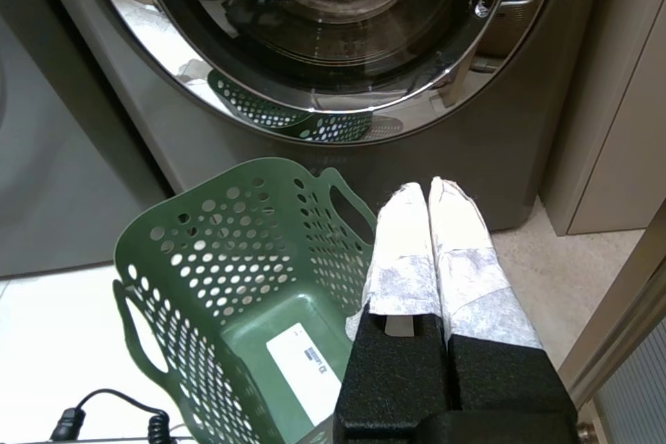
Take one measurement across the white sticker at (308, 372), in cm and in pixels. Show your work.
Physical span ≈ 6.7 cm
Edge pixels: (289, 384), (325, 362)
Span in pixels = √((325 - 289)² + (384 - 362)²) = 42 px
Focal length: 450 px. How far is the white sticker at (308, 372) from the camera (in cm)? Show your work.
Distance from the camera = focal length × physical span / span in pixels = 450 × 6.7 / 42 = 71.8 cm
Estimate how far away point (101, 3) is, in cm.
50.5
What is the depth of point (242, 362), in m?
0.754
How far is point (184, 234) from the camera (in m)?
0.632
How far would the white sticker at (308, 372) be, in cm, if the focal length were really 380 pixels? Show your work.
Distance from the camera = focal length × physical span / span in pixels = 380 × 6.7 / 42 = 60.6 cm
